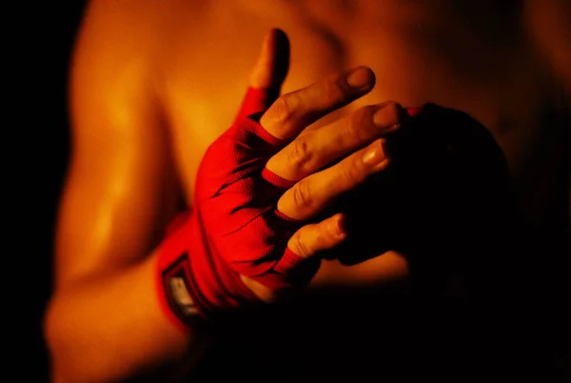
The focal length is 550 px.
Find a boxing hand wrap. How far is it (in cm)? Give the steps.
Pixel: (230, 229)
Opposite edges: (204, 316), (261, 93)
Size in pixels = √((261 − 204)² + (316 − 93)²) = 230 px
Real size ≈ 13.5 cm
Depth = focal length × real size / size in pixels = 550 × 13.5 / 230 = 32.3 cm
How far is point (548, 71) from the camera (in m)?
0.387
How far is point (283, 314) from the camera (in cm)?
42.5
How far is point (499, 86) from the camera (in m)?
0.383
